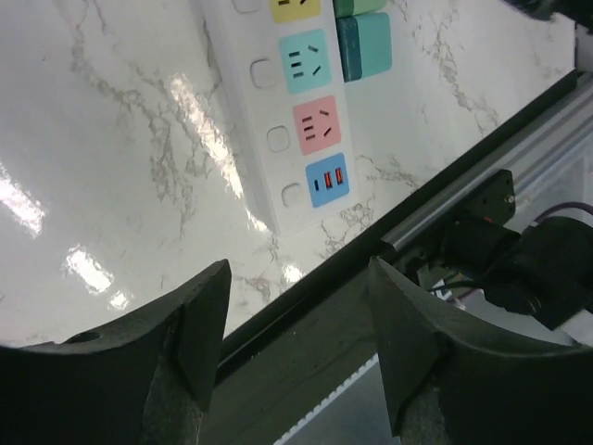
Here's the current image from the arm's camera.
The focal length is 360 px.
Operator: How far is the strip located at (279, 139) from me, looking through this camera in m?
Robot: 0.244
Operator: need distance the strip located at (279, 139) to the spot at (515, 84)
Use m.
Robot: 0.298
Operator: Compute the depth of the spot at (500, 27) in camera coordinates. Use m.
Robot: 0.348
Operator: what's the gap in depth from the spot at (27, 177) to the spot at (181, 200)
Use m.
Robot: 0.047
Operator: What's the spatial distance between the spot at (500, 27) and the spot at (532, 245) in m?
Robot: 0.213
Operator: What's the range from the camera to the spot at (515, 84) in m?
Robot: 0.386
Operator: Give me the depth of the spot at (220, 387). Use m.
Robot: 0.325
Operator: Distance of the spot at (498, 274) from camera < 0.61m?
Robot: yep
